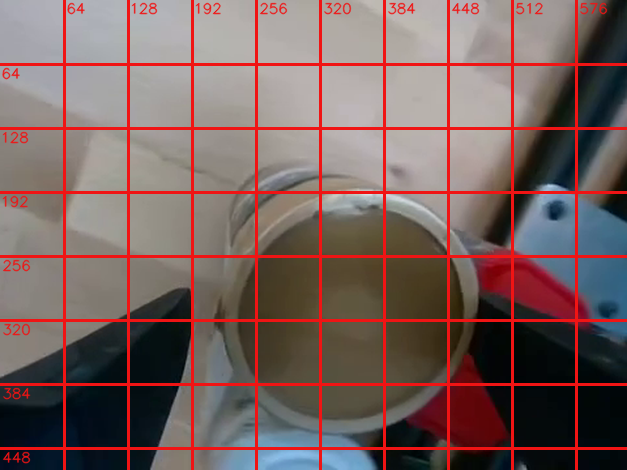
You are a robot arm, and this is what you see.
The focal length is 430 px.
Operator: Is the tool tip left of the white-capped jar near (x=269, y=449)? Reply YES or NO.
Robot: NO
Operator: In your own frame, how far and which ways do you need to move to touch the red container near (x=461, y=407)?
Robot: 44mm to the right, 46mm down, 14mm forward
